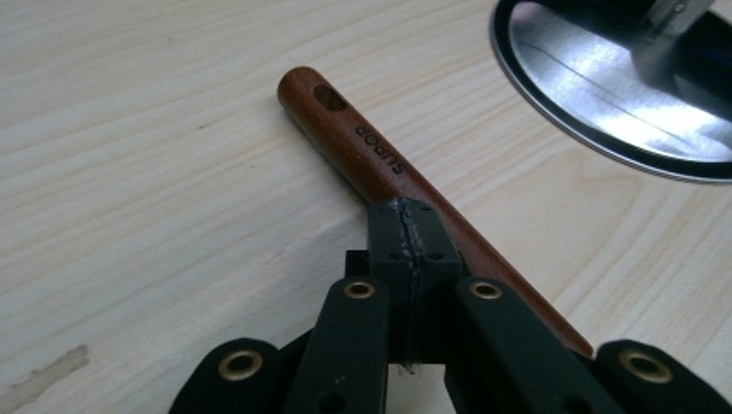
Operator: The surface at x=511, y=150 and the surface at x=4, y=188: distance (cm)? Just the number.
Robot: 17.1
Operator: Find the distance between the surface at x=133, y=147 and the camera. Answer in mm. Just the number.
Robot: 128
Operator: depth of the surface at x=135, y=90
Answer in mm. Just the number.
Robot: 141
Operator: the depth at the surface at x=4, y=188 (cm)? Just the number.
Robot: 11.5
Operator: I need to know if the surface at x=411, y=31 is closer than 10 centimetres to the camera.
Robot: nope
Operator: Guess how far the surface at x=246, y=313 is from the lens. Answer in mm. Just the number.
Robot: 104
